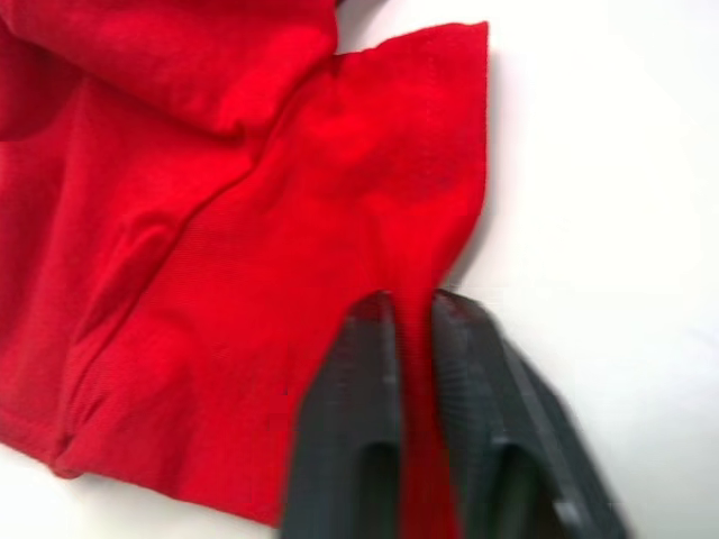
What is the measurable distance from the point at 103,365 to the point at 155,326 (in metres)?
0.015

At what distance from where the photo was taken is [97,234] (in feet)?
0.433

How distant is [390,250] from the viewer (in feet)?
0.334

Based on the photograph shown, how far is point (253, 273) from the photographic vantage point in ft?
0.388

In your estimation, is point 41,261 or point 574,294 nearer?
point 574,294

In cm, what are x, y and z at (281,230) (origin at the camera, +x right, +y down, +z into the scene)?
(-2.1, -1.0, 12.0)

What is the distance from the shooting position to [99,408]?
0.104 metres

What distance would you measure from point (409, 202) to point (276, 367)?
0.050 m

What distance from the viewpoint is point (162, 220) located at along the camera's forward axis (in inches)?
4.89

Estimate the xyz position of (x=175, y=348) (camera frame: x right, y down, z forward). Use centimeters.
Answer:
(-4.6, 2.0, 11.1)

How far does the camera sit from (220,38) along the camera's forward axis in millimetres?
129

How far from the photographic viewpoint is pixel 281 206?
12.1 cm

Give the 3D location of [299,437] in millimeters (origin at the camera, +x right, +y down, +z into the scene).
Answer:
(-9, 24, 63)

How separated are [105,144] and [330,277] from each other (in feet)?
0.287

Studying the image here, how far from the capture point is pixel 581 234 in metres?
0.100

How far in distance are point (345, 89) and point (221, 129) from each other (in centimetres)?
3.8

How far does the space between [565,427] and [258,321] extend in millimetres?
75

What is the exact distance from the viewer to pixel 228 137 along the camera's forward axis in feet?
0.434

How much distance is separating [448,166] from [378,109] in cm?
2.7
